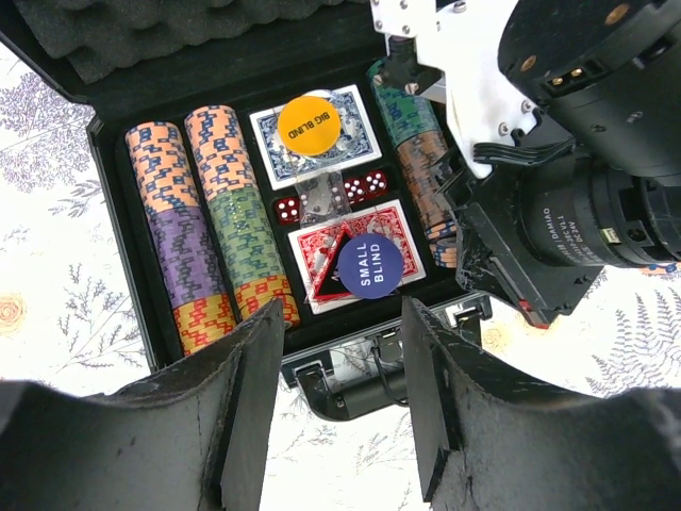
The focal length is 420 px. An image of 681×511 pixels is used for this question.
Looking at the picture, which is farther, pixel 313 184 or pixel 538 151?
pixel 313 184

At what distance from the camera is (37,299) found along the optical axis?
12.87 inches

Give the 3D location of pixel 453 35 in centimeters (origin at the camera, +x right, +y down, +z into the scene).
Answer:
(4.2, -8.6, 16.1)

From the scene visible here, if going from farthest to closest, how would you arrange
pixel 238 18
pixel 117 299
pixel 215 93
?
pixel 117 299 → pixel 215 93 → pixel 238 18

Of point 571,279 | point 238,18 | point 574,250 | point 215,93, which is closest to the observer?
point 574,250

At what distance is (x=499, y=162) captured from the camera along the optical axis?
0.580 feet

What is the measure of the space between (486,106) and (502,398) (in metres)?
0.147

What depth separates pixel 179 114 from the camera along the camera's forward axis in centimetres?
31.1

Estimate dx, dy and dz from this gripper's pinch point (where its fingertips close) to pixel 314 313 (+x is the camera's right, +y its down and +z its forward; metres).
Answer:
(-0.022, 0.022, 0.160)

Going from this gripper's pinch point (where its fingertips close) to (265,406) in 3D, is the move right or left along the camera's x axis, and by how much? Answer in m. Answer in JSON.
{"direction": "left", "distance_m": 0.020}

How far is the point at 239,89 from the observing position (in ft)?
1.032

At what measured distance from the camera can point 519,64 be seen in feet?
0.349

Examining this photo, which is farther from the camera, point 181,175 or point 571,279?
point 181,175

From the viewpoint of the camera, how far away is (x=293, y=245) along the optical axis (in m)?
0.317

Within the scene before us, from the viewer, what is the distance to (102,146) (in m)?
0.299

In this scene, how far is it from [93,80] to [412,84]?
0.232 metres

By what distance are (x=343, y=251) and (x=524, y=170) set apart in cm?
14.8

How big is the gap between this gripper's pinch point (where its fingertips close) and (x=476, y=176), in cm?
8.8

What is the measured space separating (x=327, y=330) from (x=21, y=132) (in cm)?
30.6

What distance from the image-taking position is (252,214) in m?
0.300

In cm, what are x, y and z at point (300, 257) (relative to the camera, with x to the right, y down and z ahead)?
(-3.5, 0.0, 31.6)

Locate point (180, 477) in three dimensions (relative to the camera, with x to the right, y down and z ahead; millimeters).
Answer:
(-25, 33, 61)

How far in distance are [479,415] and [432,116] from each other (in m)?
0.292

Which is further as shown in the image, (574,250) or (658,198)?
(574,250)

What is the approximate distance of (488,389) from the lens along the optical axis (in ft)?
0.234

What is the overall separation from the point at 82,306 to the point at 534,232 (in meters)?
0.330

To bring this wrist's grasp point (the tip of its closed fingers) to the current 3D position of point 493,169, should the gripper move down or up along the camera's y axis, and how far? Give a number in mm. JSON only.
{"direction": "up", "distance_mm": 58}
